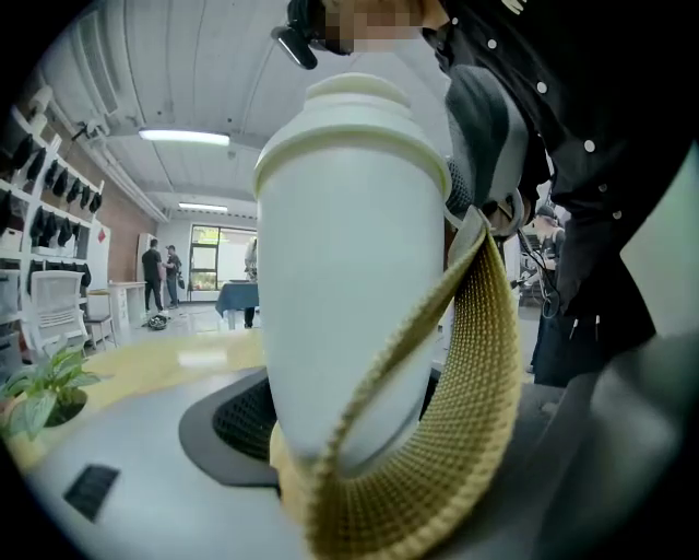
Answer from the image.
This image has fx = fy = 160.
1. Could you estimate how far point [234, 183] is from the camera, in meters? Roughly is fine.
Its depth is about 2.85 m.
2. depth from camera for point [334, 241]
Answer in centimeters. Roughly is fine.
About 5 cm.
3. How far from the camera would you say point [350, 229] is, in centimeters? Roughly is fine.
5 cm or so.
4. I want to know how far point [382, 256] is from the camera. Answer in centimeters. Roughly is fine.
That's 5 cm.
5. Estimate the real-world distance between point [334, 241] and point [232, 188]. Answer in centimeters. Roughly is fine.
~453 cm
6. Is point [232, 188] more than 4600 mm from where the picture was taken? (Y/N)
N
